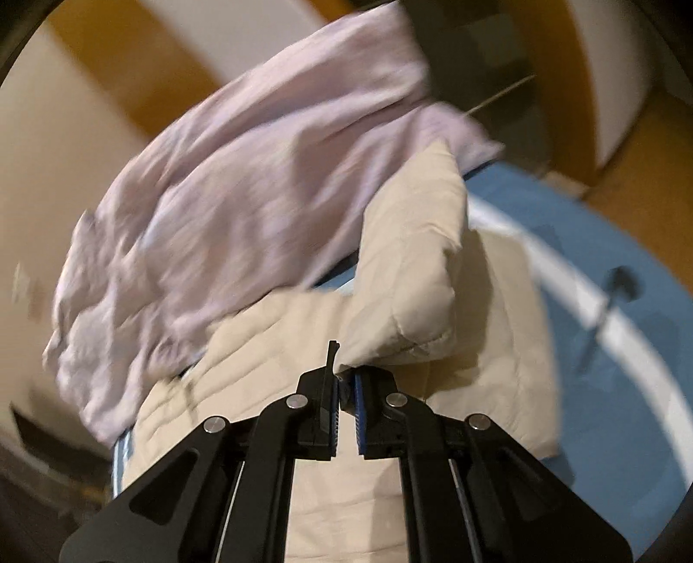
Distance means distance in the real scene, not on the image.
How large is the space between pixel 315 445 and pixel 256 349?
0.950 ft

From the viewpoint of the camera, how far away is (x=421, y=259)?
102 millimetres

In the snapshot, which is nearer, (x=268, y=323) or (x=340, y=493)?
(x=340, y=493)

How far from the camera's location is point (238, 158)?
0.254 metres

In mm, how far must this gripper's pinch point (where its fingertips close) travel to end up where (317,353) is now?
155

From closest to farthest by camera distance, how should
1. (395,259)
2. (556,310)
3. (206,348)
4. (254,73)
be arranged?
(395,259), (556,310), (254,73), (206,348)

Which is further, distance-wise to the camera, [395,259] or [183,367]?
[183,367]

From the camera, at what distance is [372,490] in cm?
15.3

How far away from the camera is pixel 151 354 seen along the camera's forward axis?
403 mm

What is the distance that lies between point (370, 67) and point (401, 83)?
4.3cm

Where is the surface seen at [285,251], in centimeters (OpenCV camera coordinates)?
(-7.2, -3.3, 30.7)

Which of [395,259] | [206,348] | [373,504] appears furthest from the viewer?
[206,348]

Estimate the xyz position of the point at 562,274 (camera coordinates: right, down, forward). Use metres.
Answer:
(0.196, -0.005, 0.184)

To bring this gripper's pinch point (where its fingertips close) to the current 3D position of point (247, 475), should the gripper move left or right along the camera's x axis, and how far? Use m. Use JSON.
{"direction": "left", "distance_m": 0.024}

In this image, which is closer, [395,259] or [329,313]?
[395,259]

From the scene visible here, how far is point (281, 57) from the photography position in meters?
0.252

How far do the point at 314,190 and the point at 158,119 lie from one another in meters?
0.326

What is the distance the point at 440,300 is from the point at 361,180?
0.219 meters

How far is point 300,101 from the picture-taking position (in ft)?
0.828

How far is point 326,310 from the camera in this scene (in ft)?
0.993

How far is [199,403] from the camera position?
1.094 feet

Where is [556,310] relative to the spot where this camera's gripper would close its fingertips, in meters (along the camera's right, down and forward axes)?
(0.176, -0.011, 0.044)

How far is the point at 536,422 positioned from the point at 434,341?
0.372 ft

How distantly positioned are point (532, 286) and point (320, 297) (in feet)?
0.763

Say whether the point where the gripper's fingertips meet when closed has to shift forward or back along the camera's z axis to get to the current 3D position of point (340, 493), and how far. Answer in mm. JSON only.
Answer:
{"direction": "forward", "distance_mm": 35}

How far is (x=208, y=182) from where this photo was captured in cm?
26.2

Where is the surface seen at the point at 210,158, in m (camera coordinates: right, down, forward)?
(-0.160, -0.143, 0.260)
